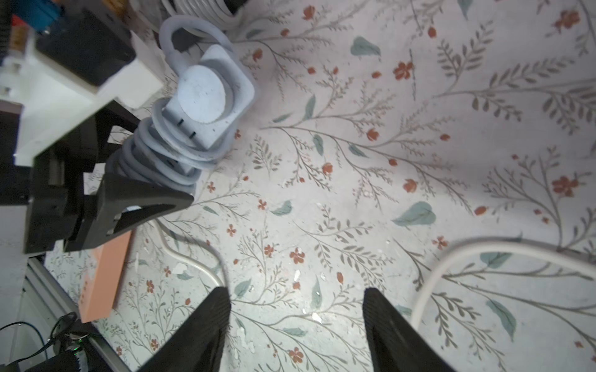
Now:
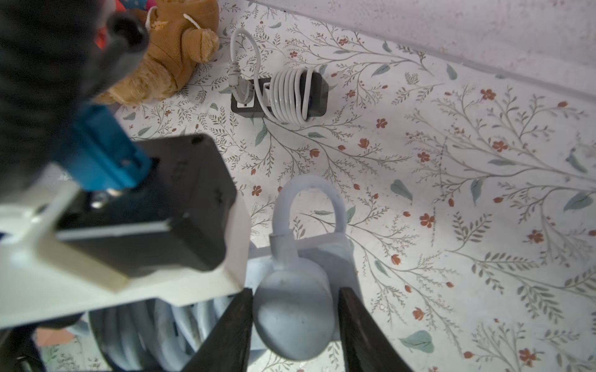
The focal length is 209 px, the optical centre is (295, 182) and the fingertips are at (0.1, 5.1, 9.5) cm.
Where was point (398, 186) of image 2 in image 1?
[359, 45]
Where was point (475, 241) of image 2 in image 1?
[473, 68]
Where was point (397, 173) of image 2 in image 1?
[355, 29]
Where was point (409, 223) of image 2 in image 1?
[381, 84]
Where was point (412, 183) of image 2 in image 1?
[377, 32]
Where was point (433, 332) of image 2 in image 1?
[432, 199]
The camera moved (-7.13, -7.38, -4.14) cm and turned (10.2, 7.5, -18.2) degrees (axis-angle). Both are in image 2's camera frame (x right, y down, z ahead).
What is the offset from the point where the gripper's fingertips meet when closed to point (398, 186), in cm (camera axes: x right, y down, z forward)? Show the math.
Same point in image 1: (359, 45)
Lens distortion: small, but non-square pixels can throw off triangulation
Estimated depth ≈ 28.2 cm
Right of the camera = (x − centre x) × depth / focal length = (398 − 295) × 28.2 / 209 = 13.9 cm
Down from the camera = (y − centre y) × depth / focal length = (186 − 182) × 28.2 / 209 = 0.5 cm
Offset = (right, down, depth) − fingertips = (13.9, 0.5, 28.2) − (0.1, 5.1, 9.5) = (13.8, -4.6, 18.7) cm
Between the fingers? no
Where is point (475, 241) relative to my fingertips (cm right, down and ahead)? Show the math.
Same point in image 1: (473, 68)
Lens distortion: small, but non-square pixels can throw off triangulation
Estimated depth ≈ 24.4 cm
Right of the camera ≈ 21.1 cm
Down from the camera ≈ 6.5 cm
Offset = (right, down, depth) − fingertips = (21.1, 6.5, 24.4) − (0.1, 5.1, 9.5) = (21.0, 1.4, 14.9) cm
Between the fingers? no
